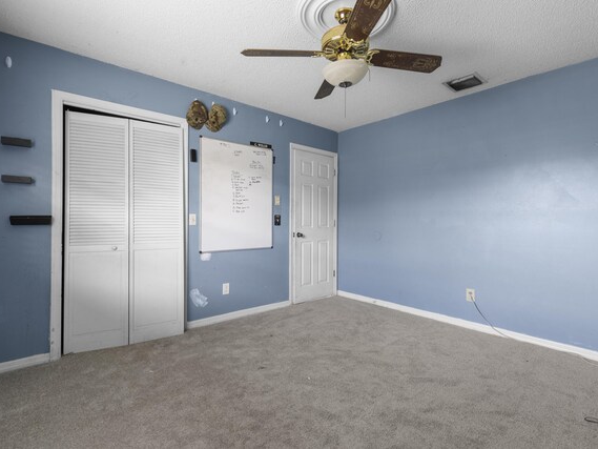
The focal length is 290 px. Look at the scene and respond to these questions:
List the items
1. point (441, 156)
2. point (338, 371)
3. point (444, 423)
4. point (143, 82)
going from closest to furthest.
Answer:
point (444, 423)
point (338, 371)
point (143, 82)
point (441, 156)

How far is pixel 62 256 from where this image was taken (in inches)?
98.2

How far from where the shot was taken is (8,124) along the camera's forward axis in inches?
90.7

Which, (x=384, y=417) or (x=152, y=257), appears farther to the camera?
(x=152, y=257)

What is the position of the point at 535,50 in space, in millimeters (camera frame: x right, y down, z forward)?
(1926, -1410, 2274)

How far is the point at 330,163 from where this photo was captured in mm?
4473

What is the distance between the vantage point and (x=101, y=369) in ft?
7.52

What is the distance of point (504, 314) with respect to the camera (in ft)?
9.32

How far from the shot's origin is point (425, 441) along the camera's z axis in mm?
1489

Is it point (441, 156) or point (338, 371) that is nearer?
point (338, 371)

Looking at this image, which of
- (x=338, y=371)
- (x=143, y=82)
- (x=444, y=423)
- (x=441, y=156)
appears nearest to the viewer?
(x=444, y=423)

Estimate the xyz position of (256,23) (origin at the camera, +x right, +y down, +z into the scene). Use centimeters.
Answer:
(-29, -141, 206)

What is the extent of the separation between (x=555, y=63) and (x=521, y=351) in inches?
100

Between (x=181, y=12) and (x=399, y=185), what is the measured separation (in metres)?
2.90

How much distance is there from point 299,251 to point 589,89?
11.1 feet

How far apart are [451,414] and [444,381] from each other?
1.25 feet

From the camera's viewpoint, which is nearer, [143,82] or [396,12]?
[396,12]

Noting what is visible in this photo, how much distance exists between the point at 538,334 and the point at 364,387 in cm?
192

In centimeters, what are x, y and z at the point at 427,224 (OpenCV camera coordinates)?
(157, 0, 347)

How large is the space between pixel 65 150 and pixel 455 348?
12.3ft

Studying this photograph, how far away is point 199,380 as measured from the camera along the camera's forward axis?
2.12m

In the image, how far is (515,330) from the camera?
9.10 feet

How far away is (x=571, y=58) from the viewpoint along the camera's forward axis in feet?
7.73
